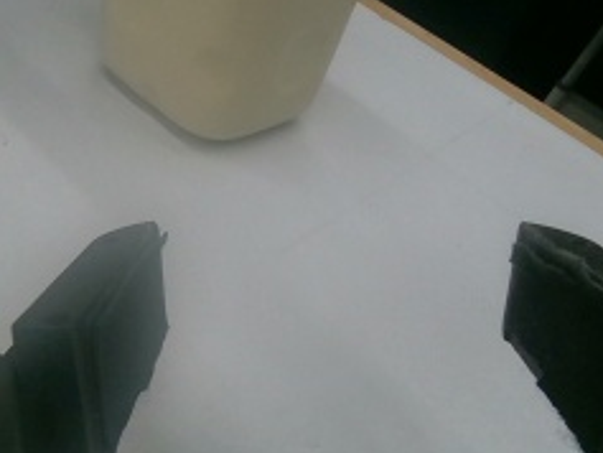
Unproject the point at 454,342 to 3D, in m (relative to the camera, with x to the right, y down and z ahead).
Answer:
(0.055, 0.042, 0.197)

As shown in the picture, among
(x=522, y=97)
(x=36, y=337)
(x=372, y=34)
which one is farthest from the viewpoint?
(x=522, y=97)

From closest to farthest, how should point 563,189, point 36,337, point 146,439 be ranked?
point 36,337
point 146,439
point 563,189

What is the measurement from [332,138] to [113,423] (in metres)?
0.21

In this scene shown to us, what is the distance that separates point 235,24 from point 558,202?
0.21 meters

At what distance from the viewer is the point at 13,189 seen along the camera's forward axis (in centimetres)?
17.6

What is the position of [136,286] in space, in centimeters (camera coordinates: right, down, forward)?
(-2.5, 0.9, 8.3)

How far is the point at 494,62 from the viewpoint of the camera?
1596 mm

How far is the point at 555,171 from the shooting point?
33.7 centimetres

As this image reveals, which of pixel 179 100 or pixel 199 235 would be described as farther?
pixel 179 100

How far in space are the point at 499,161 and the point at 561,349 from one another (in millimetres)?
251

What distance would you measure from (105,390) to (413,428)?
0.380 feet

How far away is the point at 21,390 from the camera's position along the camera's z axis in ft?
0.21

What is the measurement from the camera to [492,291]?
227mm

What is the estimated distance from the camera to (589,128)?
154.8cm

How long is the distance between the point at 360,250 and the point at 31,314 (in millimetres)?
159

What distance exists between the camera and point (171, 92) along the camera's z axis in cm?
21.6

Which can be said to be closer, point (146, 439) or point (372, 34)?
point (146, 439)

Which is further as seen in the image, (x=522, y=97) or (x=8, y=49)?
(x=522, y=97)

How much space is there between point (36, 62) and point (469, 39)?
5.376ft

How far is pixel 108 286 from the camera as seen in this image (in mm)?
76

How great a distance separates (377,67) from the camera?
14.10 inches

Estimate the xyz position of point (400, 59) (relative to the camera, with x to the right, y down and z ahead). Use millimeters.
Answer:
(68, -114, 383)
